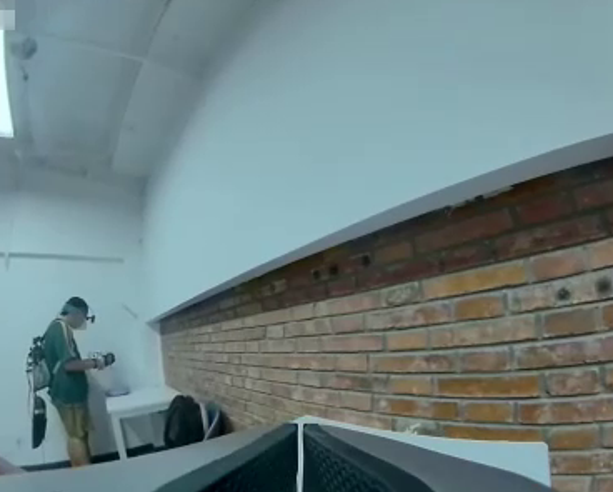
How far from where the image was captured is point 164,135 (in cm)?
225.9

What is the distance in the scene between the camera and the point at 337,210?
0.61 metres

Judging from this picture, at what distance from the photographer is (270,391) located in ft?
2.98

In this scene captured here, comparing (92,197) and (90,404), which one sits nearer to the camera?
(90,404)

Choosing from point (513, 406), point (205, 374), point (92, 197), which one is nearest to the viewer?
point (513, 406)

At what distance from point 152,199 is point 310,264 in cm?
217.6

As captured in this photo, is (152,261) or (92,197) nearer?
(152,261)

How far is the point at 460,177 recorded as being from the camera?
41.5 cm

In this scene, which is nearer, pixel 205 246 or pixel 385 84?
pixel 385 84

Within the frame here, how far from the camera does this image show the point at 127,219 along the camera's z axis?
2.51 meters

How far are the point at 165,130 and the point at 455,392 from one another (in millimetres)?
2822

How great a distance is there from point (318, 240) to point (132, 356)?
2.50 metres

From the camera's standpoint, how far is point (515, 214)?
444 millimetres

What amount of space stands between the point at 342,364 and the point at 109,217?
9.518ft

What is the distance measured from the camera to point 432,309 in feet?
1.77

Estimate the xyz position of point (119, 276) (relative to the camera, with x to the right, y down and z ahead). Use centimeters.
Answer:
(-194.8, 24.0, 226.6)

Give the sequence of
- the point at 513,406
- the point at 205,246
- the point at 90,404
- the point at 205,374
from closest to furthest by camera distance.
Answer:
the point at 513,406
the point at 205,246
the point at 205,374
the point at 90,404

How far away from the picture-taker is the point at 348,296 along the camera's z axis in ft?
2.36

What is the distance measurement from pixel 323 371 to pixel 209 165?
1123mm

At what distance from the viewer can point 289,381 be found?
0.84m

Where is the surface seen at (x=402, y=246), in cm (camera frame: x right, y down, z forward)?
(24.5, -0.5, 62.6)

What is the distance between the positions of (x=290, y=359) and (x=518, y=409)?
71.9 cm

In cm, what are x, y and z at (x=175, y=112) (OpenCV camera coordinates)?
(-113.8, -121.4, 203.8)
